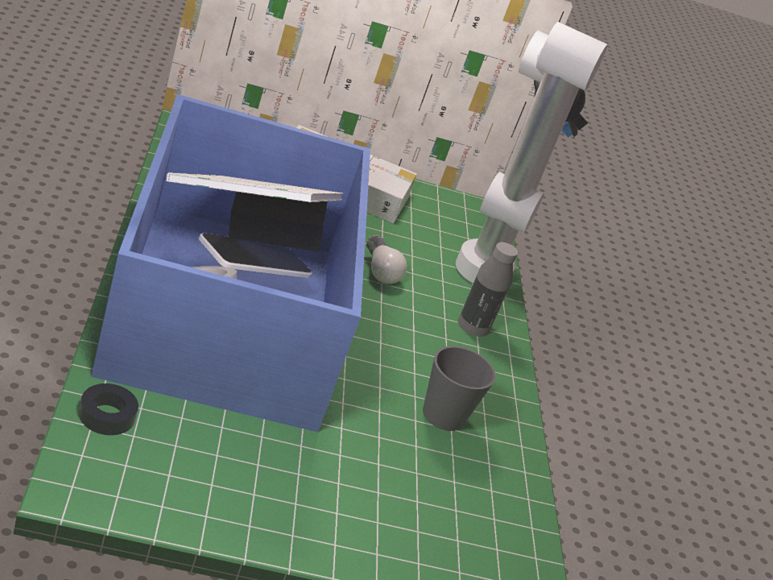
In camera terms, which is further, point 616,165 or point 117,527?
point 616,165

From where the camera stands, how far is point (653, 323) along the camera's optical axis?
339.6 centimetres

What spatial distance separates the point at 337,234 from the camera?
1.619 m

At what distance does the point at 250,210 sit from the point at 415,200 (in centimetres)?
47.3

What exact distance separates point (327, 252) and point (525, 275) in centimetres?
178.8

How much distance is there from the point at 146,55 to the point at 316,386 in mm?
2669

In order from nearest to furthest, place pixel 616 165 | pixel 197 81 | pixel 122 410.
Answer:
pixel 122 410
pixel 197 81
pixel 616 165

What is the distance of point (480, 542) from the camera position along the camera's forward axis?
130.4 cm

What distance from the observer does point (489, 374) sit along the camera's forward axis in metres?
1.432

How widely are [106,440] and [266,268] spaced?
0.981 ft

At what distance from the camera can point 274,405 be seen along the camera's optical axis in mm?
1346

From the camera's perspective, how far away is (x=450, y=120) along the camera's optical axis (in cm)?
204.1

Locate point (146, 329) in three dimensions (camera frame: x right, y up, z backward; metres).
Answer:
(-0.257, -0.043, -1.289)

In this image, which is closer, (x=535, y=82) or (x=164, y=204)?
(x=164, y=204)

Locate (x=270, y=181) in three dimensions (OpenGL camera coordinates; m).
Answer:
(-0.156, 0.145, -1.608)

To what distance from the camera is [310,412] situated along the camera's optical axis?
53.16 inches

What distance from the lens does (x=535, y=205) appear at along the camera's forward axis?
165.1cm
